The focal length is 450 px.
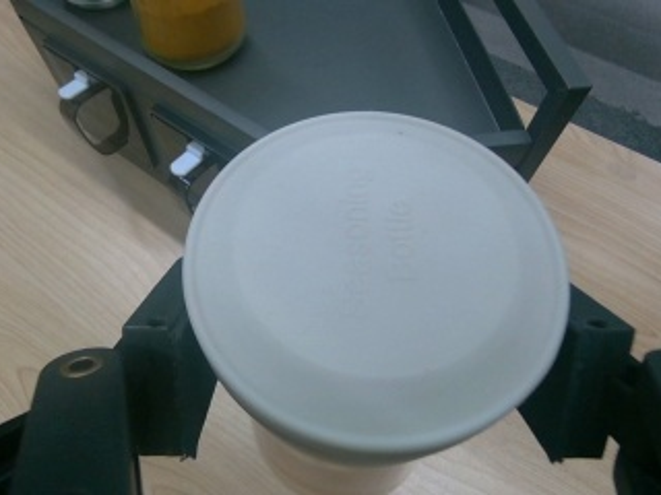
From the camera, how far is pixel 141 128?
0.289 metres

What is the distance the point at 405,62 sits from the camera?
0.276 metres

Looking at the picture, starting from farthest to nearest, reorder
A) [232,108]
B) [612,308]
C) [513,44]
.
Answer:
[513,44] → [612,308] → [232,108]

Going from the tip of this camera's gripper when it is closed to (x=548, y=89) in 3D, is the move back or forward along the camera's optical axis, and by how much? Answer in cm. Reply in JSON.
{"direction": "forward", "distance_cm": 9.4}

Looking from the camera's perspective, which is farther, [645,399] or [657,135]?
[657,135]

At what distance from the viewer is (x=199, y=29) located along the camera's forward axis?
0.237m

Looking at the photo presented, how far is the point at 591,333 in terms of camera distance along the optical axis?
0.226ft

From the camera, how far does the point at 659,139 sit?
1.261 m

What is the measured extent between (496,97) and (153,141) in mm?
214

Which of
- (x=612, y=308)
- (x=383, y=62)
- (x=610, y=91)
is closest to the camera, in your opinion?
(x=383, y=62)

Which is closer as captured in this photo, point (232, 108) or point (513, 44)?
point (232, 108)

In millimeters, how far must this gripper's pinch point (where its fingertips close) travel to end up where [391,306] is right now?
49

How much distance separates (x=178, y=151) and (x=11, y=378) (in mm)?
179

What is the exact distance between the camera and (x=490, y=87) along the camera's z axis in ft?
0.847

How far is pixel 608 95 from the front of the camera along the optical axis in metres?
1.345

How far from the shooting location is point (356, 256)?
2.67 inches

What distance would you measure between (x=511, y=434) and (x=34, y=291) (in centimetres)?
33.0

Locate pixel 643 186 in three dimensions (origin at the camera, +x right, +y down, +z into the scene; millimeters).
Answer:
(267, -52, 393)

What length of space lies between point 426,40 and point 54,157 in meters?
0.309

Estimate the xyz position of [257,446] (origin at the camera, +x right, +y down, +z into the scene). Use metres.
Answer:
(-0.043, 0.118, 0.263)

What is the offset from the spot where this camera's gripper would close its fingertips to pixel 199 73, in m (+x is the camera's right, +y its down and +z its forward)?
(-0.081, -0.109, 0.147)

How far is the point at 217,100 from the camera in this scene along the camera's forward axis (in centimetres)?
25.0

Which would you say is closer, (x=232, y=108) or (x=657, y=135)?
(x=232, y=108)

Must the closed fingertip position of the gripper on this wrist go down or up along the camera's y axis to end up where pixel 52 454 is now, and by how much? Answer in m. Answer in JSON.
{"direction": "down", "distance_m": 0.017}

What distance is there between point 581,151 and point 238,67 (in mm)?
315

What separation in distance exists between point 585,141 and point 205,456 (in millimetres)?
408

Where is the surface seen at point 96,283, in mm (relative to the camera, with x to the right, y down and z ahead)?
(-166, 26, 311)
